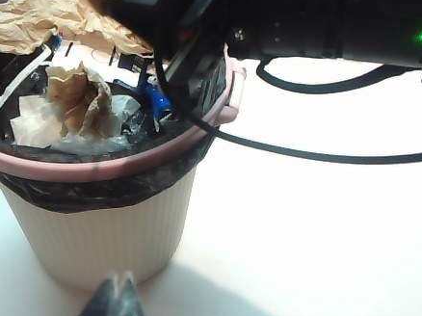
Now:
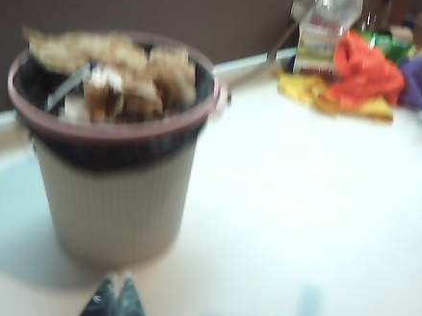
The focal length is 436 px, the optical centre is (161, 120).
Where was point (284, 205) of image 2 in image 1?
[305, 184]
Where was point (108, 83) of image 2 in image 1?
[78, 75]
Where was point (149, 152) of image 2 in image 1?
[141, 187]
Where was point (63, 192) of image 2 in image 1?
[30, 219]
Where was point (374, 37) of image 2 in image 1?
out of view
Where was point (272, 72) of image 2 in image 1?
hidden
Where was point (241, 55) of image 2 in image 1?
out of view
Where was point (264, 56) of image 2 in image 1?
out of view
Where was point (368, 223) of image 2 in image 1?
[405, 201]
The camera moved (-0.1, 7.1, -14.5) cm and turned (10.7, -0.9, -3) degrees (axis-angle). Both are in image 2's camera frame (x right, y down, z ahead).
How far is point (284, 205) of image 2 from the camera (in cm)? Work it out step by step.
Match in image 1: (305, 184)
Lens distortion: small
Without the rotation = (305, 184) rotated by (-10.7, 0.9, 3) degrees = (314, 279)
Shift in y = 279 - 205 = 74 px
Pixels from centre = 279 - 120 = 159 px
Depth = (focal length · move down - pixels from centre · move ahead) / shift = (436 · 7.1 - 159 · (-14.5)) / 74 = (3095.6 - (-2305.5)) / 74 = 5401.1 / 74 = 73.0 cm
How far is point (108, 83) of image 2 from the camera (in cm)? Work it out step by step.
Match in image 1: (78, 75)
Lens distortion: small
Without the rotation = (78, 75) rotated by (-10.7, 0.9, 3) degrees = (86, 153)
Shift in y = 153 - 83 = 70 px
Pixels from centre = 153 - 120 = 33 px
Depth = (focal length · move down - pixels from centre · move ahead) / shift = (436 · 7.1 - 33 · (-14.5)) / 70 = (3095.6 - (-478.5)) / 70 = 3574.1 / 70 = 51.1 cm
